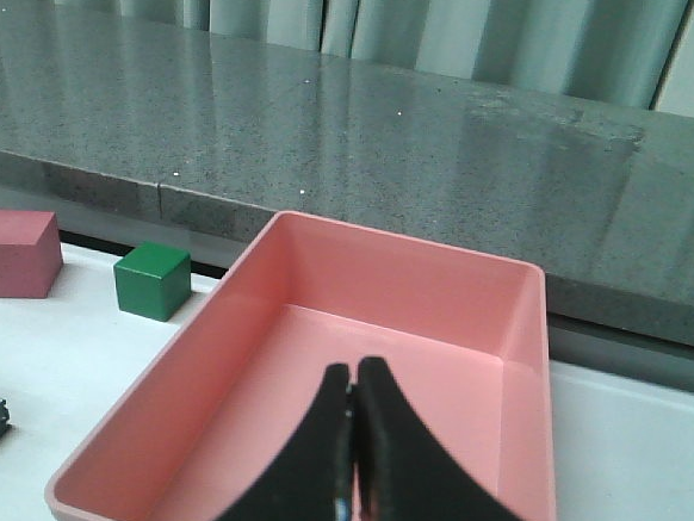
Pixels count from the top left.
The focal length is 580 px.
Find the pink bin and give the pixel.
column 214, row 367

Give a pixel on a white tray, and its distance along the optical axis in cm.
no white tray visible

